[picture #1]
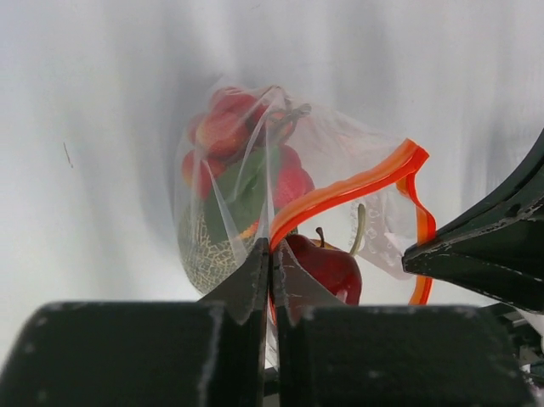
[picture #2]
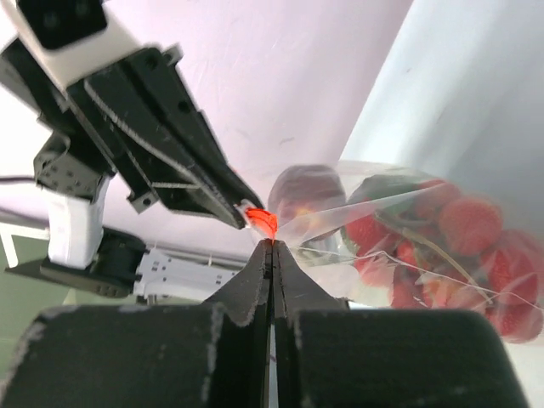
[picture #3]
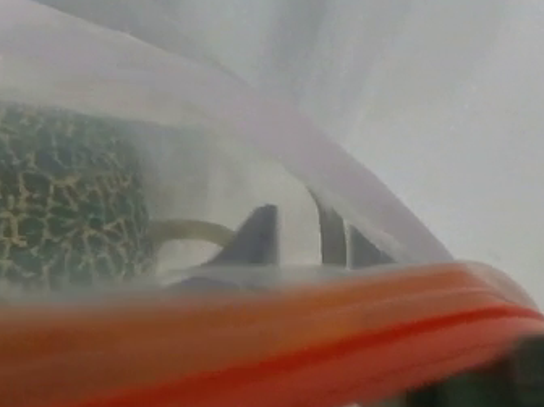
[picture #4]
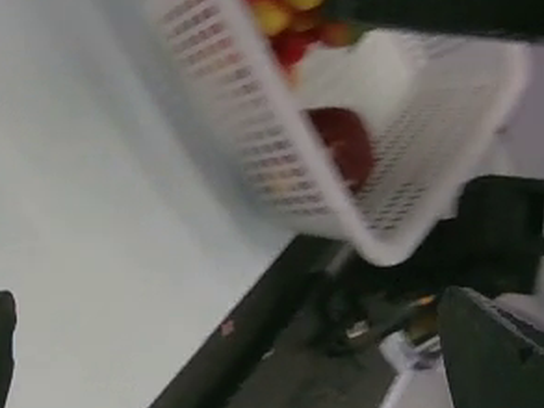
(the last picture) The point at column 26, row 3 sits 42 centimeters from the camera.
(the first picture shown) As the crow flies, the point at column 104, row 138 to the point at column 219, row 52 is 15 centimeters.
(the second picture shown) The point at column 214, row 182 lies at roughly 20 centimeters from the camera.
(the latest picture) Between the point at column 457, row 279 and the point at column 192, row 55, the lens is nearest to the point at column 192, row 55.
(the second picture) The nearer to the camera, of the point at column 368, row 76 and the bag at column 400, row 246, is the bag at column 400, row 246.
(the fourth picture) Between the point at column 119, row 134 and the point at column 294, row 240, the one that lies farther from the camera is the point at column 294, row 240.
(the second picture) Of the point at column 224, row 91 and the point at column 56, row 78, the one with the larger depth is the point at column 224, row 91.
